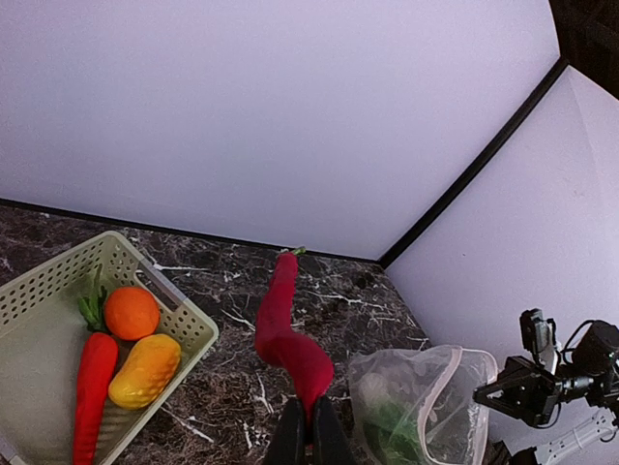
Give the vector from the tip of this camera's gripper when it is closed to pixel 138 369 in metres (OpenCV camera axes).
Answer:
(-0.188, 0.101, 0.235)

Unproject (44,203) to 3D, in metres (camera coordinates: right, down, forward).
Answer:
(-0.444, -0.052, 0.454)

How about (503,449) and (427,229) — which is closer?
(503,449)

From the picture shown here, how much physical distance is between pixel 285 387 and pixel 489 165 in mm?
884

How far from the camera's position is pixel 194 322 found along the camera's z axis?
0.410 m

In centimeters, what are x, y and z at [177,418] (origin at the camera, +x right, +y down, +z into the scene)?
(-15.8, 23.6, 35.9)

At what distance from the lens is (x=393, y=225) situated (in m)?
1.006

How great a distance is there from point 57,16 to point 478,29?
2.573ft

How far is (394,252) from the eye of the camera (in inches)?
43.82

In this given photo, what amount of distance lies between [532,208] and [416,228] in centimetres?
39.3

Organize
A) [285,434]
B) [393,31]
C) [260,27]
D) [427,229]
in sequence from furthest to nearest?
[427,229], [393,31], [260,27], [285,434]

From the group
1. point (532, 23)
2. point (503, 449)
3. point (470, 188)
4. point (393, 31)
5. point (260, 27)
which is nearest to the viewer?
point (260, 27)

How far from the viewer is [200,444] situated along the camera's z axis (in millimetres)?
351

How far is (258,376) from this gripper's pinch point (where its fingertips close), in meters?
0.437

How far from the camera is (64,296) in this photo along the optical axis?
367 mm

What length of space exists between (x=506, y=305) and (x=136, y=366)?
3.045 feet

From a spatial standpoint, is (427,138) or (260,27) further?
(427,138)

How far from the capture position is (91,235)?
474mm

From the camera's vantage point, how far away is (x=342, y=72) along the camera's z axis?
547 millimetres

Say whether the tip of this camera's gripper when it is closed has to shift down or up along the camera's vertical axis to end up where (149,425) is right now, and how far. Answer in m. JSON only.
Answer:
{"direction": "down", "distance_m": 0.180}

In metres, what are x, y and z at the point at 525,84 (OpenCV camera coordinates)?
(0.681, -0.451, 0.777)

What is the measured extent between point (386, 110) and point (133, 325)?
610 mm

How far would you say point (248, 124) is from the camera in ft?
1.801

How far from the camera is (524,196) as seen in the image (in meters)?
0.825

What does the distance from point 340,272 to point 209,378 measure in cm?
52.0

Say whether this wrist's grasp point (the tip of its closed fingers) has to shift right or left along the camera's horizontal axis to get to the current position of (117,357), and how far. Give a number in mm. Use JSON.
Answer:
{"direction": "left", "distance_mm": 225}

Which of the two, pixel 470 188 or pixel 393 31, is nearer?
pixel 393 31
